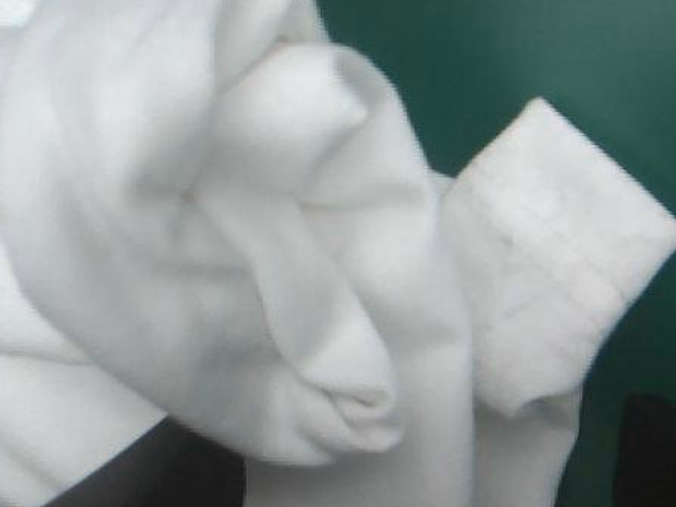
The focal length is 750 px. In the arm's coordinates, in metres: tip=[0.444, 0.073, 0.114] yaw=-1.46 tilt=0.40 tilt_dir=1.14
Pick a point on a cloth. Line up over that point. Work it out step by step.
Cloth: at (250, 256)
Spot straight below the gripper: (429, 444)
Offset right in the picture ≈ -0.016 m
Offset up in the picture ≈ 0.034 m
Picture right, in the arm's axes = (cos(yaw), sin(yaw)) = (cos(-1.46), sin(-1.46)) = (0.111, -0.994)
Picture up, in the arm's axes = (-sin(yaw), cos(yaw)) = (0.994, 0.111)
Move = offset right × picture right + offset up × picture up = -0.016 × (0.111, -0.994) + 0.034 × (0.994, 0.111) = (0.032, 0.020) m
Goal = tip + move = (0.444, 0.073) + (0.032, 0.020) = (0.476, 0.093) m
Length of the move = √(0.032² + 0.020²) = 0.038 m
Lined up before the move (within 0.02 m)? 0.038 ≥ 0.02, so no
